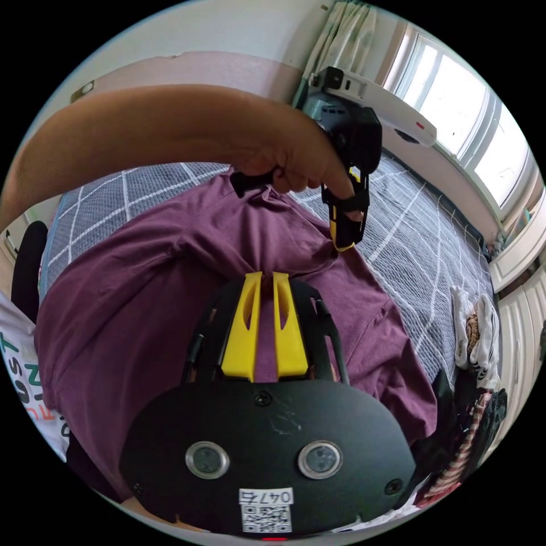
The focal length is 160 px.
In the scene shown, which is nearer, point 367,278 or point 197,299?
point 197,299

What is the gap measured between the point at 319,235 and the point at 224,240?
15.9 cm

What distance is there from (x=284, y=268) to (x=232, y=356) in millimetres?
171

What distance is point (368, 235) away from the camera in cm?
31.4

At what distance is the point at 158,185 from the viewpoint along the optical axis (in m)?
0.267

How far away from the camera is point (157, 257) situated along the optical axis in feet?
0.644

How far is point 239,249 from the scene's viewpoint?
0.228 metres

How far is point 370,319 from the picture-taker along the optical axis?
0.203 metres

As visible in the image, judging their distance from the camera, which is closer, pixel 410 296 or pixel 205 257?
pixel 205 257

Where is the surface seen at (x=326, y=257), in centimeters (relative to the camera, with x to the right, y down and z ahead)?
(8.5, -3.1, 24.4)

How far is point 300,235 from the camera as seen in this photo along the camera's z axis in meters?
0.265

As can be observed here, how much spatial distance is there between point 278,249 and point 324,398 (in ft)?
0.710

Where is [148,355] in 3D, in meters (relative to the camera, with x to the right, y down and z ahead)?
(-0.143, 0.090, 0.139)

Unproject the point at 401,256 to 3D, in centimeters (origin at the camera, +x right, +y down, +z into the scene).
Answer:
(30.5, -4.7, 30.3)

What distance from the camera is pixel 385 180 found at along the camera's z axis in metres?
0.548

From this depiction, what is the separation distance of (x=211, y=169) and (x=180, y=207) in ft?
0.484

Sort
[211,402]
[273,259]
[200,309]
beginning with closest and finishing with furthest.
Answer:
1. [211,402]
2. [200,309]
3. [273,259]

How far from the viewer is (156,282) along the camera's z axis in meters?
0.181

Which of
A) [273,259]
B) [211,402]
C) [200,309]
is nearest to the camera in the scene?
[211,402]

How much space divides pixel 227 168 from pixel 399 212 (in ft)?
1.805

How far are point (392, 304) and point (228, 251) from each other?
0.267 metres

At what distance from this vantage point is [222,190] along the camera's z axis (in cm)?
28.3
